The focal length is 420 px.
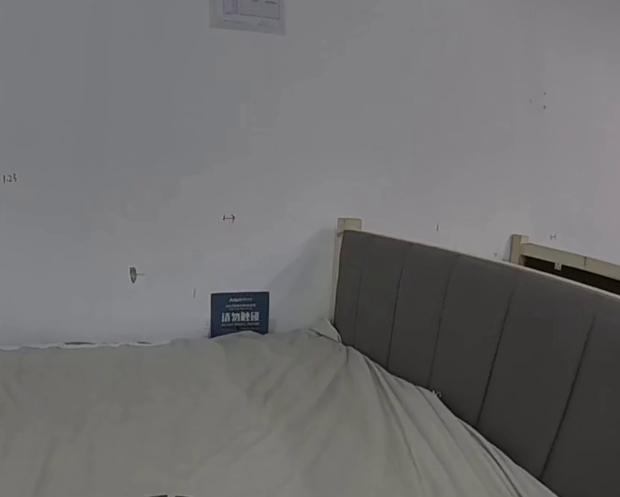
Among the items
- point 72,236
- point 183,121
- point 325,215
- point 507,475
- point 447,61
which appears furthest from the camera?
point 447,61

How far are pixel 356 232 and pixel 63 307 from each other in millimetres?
835

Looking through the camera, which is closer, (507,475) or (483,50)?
(507,475)

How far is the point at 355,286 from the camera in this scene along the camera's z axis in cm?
111.8

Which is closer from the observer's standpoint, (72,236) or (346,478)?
(346,478)

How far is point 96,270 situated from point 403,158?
102.2 cm

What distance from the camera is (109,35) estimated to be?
0.984 m

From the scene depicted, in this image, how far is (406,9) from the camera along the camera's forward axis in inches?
53.11

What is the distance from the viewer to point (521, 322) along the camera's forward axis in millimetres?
614

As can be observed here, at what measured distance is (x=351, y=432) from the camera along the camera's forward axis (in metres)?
0.658

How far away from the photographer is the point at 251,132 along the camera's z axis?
118.0cm

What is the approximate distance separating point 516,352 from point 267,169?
0.835 metres

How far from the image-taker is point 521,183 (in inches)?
64.56

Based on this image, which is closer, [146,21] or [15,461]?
[15,461]

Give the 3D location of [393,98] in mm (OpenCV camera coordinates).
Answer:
(293, -492, 1355)

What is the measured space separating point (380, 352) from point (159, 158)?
0.756m

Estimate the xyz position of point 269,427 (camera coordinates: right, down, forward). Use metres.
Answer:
(-0.057, 0.295, 0.654)

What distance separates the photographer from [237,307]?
1.214 metres

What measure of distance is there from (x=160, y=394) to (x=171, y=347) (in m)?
0.307

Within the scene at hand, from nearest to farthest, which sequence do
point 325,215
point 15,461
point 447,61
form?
point 15,461, point 325,215, point 447,61

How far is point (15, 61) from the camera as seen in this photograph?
88.2 centimetres

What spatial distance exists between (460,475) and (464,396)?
0.173 meters

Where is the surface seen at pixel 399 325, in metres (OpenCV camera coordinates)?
(0.199, 0.160, 0.911)
